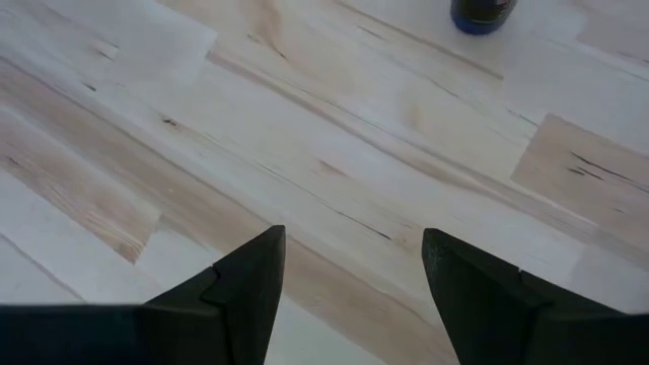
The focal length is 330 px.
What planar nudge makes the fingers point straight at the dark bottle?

7.4 centimetres right, 7.9 centimetres up.

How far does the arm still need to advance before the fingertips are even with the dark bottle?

~10.6 centimetres.

